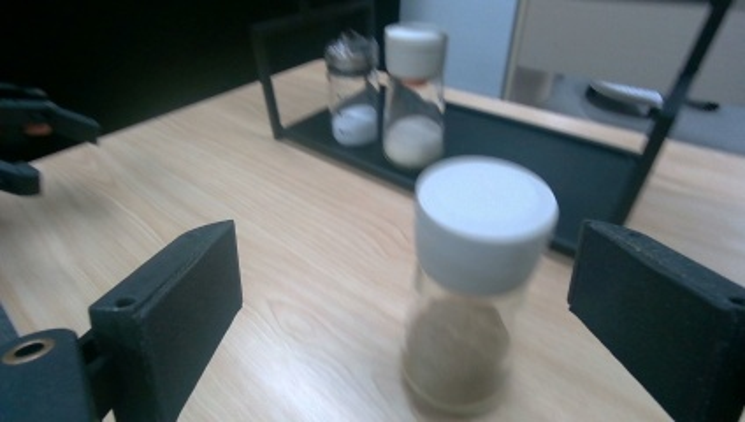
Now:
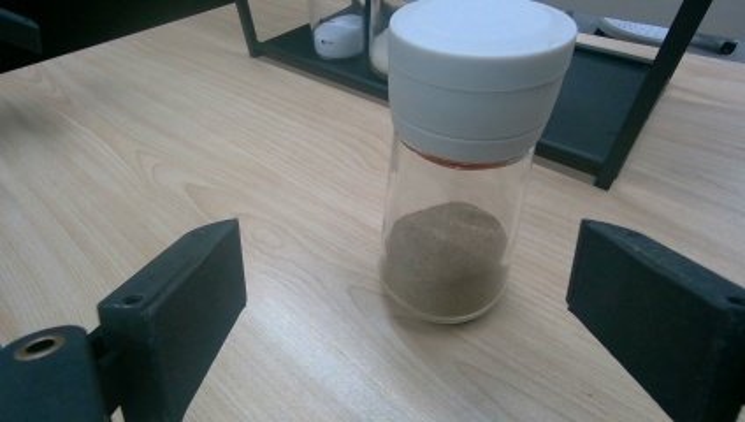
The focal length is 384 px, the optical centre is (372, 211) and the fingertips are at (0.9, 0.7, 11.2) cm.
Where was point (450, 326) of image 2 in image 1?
[464, 415]
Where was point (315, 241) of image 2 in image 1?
[343, 330]
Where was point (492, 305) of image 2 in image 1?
[499, 394]
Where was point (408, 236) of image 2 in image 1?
[425, 333]
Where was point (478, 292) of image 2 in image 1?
[486, 385]
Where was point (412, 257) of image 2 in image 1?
[428, 353]
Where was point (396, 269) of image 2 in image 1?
[416, 362]
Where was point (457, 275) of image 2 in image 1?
[467, 371]
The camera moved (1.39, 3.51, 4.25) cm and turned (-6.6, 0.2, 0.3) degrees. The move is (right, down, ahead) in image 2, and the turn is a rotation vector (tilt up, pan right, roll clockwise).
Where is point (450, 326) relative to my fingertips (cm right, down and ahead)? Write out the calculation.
Same point in image 1: (464, 415)
Lens distortion: small
With the camera's turn undone = (464, 415) rotated by (6.6, -0.2, -0.3) degrees = (459, 361)
Disparity in y = 361 - 326 = 35 px
Pixels from centre = 361 - 211 = 150 px
Depth = (focal length * move down - pixels from centre * move ahead) / disparity = (384 * 3.51 - 150 * 4.25) / 35 = (1347.84 - 637.5) / 35 = 710.34 / 35 = 20.3 cm
Right of the camera = (x - centre x) * depth / focal length = (450 - 372) * 20.3 / 384 = 4.1 cm
Down from the camera = (y - centre y) * depth / focal length = (326 - 211) * 20.3 / 384 = 6.1 cm
From the fingertips = (right, down, depth) - fingertips = (4.1, 6.1, 20.3) - (0.9, 0.7, 11.2) = (3.2, 5.4, 9.1) cm
Between the fingers? no
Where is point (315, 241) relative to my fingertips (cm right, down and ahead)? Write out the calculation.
Same point in image 1: (343, 330)
Lens distortion: small
With the camera's turn undone = (343, 330) rotated by (6.6, -0.2, -0.3) degrees = (343, 283)
Disparity in y = 283 - 241 = 42 px
Pixels from centre = 283 - 211 = 72 px
Depth = (focal length * move down - pixels from centre * move ahead) / disparity = (384 * 3.51 - 72 * 4.25) / 42 = (1347.84 - 306) / 42 = 1041.84 / 42 = 24.8 cm
Right of the camera = (x - centre x) * depth / focal length = (315 - 372) * 24.8 / 384 = -3.7 cm
Down from the camera = (y - centre y) * depth / focal length = (241 - 211) * 24.8 / 384 = 1.9 cm
From the fingertips = (right, down, depth) - fingertips = (-3.7, 1.9, 24.8) - (0.9, 0.7, 11.2) = (-4.6, 1.2, 13.6) cm
Between the fingers? no
